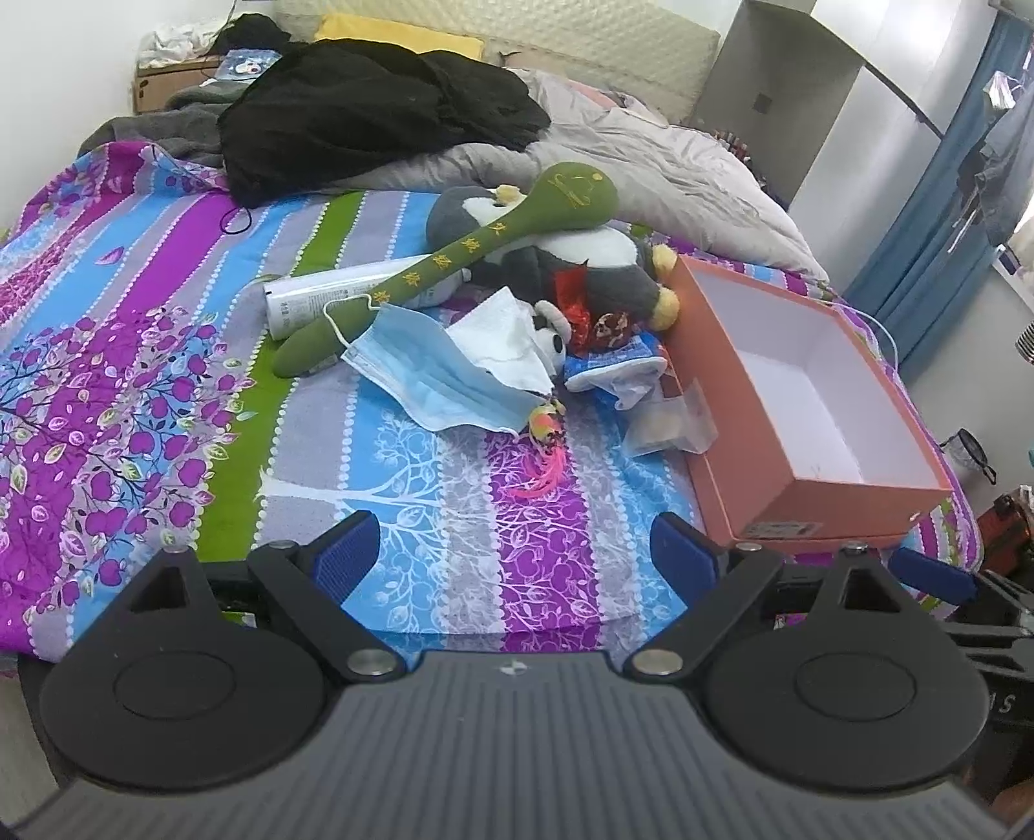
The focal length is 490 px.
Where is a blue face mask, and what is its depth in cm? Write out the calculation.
Pixel: (407, 354)
Edges: (367, 329), (508, 432)
Span in pixels = √((508 - 367)² + (432 - 329)²) = 175 px
Actual span ≈ 16.2 cm
Depth = focal length · actual span / span in pixels = 490 · 16.2 / 175 = 45.4 cm
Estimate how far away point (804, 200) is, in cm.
172.3
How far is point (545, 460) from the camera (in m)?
0.422
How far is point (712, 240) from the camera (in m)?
0.825
